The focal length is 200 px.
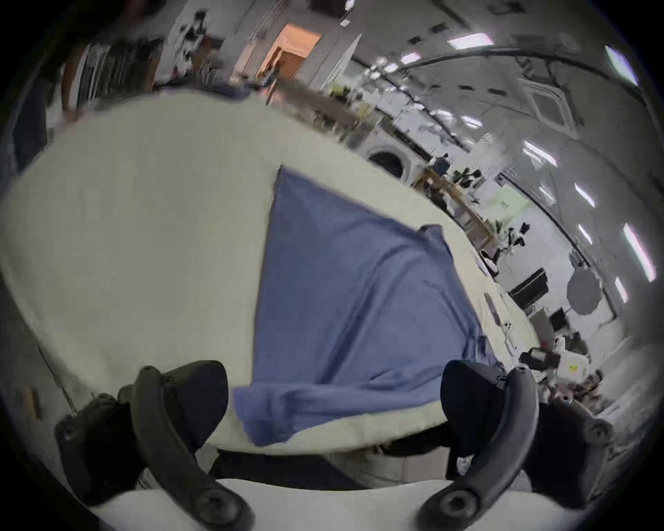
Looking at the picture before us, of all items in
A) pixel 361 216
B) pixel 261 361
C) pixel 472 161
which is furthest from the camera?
pixel 472 161

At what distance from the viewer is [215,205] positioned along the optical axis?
0.239 metres

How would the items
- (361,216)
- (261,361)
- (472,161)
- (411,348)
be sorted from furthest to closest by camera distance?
1. (472,161)
2. (361,216)
3. (411,348)
4. (261,361)

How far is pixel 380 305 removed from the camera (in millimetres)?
315

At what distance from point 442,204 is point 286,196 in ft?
15.678

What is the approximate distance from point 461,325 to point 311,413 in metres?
0.469

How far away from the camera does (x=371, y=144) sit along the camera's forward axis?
136.6 cm

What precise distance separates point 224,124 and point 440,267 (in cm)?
76.5

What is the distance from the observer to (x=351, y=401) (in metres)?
0.196

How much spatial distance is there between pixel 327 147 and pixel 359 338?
0.771m

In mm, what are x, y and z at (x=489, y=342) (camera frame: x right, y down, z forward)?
(540, 261, 503)

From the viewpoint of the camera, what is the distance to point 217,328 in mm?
163

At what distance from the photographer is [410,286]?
1.328 feet

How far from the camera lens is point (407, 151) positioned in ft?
4.544

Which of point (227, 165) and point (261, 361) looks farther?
point (227, 165)

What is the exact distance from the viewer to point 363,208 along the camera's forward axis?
479 millimetres

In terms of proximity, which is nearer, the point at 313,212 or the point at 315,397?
the point at 315,397

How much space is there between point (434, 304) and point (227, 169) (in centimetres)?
52.3

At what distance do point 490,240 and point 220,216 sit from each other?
3023mm

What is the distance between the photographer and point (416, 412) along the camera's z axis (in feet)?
0.739

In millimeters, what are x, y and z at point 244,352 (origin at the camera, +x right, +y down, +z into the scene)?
(-85, 83, 167)

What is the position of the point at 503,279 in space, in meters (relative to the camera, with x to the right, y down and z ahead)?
(4.237, 0.330, 3.691)

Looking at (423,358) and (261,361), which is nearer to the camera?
(261,361)
